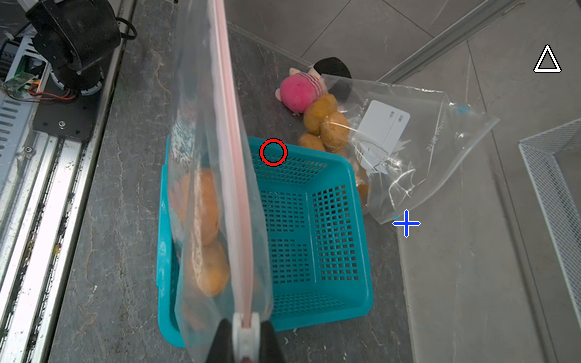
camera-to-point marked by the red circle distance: 42cm.
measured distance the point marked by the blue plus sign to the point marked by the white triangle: 40cm.
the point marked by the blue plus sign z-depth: 73cm.
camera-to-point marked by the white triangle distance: 58cm.
